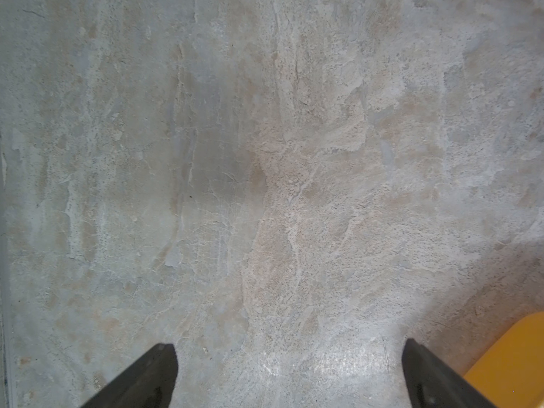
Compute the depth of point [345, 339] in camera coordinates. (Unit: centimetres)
20 centimetres, roughly.
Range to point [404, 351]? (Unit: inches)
Roughly 3 inches from the viewpoint.
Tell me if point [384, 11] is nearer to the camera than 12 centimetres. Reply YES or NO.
NO.
